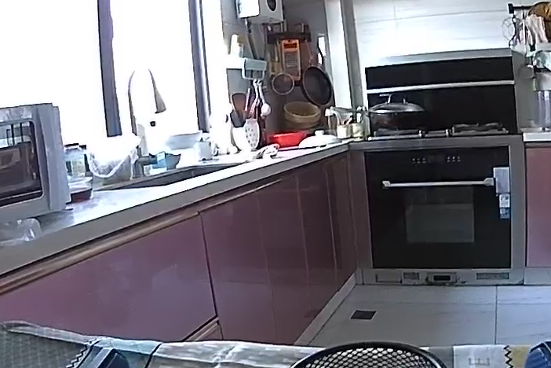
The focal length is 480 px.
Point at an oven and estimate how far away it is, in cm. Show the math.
Position in the image: (445, 218)
Opposite edges: (368, 211), (524, 210)
Apparent size = √((524 − 368)² + (211 − 210)²) = 156 px
True size ≈ 82.5 cm
Depth = focal length × true size ÷ apparent size = 480 × 82.5 ÷ 156 = 253.8 cm
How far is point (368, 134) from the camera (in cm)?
280.9
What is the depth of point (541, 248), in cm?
232.9
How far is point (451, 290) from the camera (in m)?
2.45
